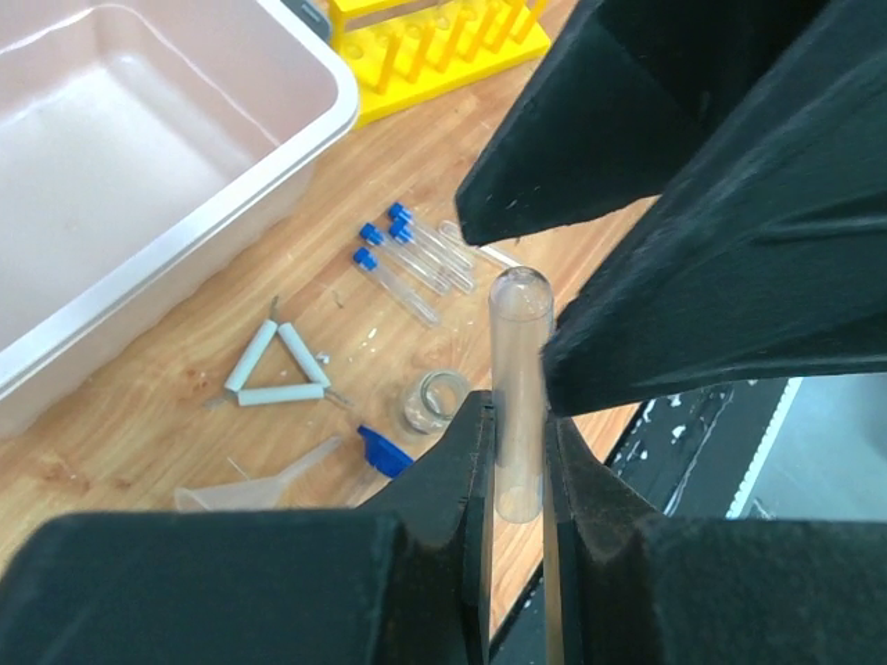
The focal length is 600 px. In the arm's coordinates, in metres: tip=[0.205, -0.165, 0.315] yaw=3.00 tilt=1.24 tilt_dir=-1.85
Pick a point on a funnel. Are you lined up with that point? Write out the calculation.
Funnel: at (254, 495)
Where the gripper would land if lowered straight down: (520, 413)
Offset right in the picture ≈ -0.069 m
Offset up in the picture ≈ -0.003 m
Picture right, in the arm's axes = (cos(yaw), sin(yaw)) = (cos(3.00), sin(3.00)) = (-0.990, 0.141)
Picture up, in the arm's axes = (-sin(yaw), cos(yaw)) = (-0.141, -0.990)
Move = offset right × picture right + offset up × picture up = -0.069 × (-0.990, 0.141) + (-0.003) × (-0.141, -0.990) = (0.069, -0.007) m
Goal = tip + move = (0.205, -0.165) + (0.069, -0.007) = (0.274, -0.172) m
Length of the move = √(0.069² + (-0.007)²) = 0.069 m
Lined up (within 0.02 m)? 0.069 ≥ 0.02, so no
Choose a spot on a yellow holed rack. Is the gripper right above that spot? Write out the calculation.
Yellow holed rack: at (420, 54)
Where the gripper would land if lowered straight down: (520, 413)
Offset right in the picture ≈ 0.003 m
Offset up in the picture ≈ 0.348 m
Picture right, in the arm's axes = (cos(yaw), sin(yaw)) = (cos(3.00), sin(3.00)) = (-0.990, 0.141)
Picture up, in the arm's axes = (-sin(yaw), cos(yaw)) = (-0.141, -0.990)
Move = offset right × picture right + offset up × picture up = 0.003 × (-0.990, 0.141) + 0.348 × (-0.141, -0.990) = (-0.052, -0.344) m
Goal = tip + move = (0.205, -0.165) + (-0.052, -0.344) = (0.153, -0.509) m
Length of the move = √((-0.052)² + (-0.344)²) = 0.348 m
Lined up (within 0.02 m)? 0.348 ≥ 0.02, so no
